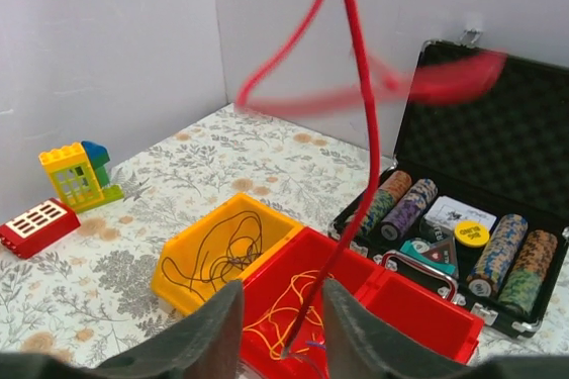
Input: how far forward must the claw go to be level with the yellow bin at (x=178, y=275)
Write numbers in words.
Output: twenty-two centimetres
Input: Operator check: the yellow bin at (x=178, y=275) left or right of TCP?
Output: left
